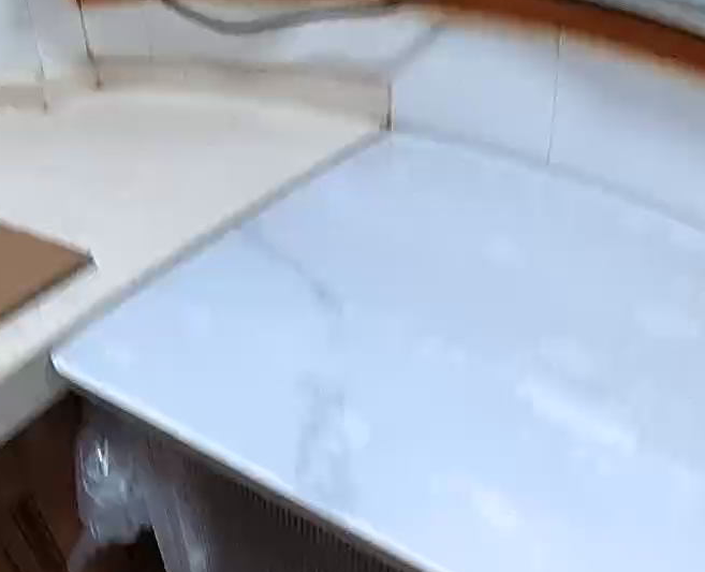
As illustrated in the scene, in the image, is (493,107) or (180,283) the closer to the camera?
(180,283)

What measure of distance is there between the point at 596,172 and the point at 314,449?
0.390 m

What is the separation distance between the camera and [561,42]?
52.3cm

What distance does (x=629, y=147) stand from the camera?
540mm

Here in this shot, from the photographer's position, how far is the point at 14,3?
0.711 m

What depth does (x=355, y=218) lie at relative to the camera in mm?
508

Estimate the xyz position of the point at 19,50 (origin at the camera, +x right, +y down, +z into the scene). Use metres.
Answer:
(-0.401, -0.330, 0.749)

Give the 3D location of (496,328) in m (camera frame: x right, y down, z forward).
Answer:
(0.092, 0.024, 0.418)

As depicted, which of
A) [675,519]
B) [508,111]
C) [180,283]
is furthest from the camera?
[508,111]

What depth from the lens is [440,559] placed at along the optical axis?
0.912 ft

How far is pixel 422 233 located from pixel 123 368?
24.6cm

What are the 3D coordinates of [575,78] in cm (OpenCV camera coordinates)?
(19.7, -18.5, 53.3)

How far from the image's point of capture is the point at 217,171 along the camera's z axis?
0.557 meters

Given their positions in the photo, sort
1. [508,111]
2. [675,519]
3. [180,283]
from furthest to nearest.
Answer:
[508,111] > [180,283] > [675,519]

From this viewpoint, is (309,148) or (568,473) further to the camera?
(309,148)

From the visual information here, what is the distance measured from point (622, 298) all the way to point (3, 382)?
0.422 meters

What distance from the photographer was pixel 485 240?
1.641 ft

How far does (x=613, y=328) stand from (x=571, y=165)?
0.642 feet

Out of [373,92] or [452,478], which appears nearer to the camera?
[452,478]

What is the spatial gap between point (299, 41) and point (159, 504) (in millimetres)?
454

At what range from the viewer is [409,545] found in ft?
0.928

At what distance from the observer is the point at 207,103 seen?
0.690 m

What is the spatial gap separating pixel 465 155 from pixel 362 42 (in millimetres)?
141
